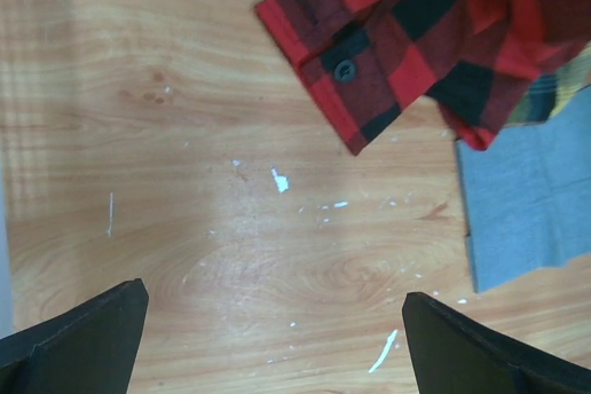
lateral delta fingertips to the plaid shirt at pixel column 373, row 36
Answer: Right by 0.052m
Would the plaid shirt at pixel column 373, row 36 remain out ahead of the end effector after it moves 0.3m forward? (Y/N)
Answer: N
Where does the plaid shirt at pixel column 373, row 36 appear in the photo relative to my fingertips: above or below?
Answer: Above
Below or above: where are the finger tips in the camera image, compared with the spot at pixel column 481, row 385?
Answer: Above
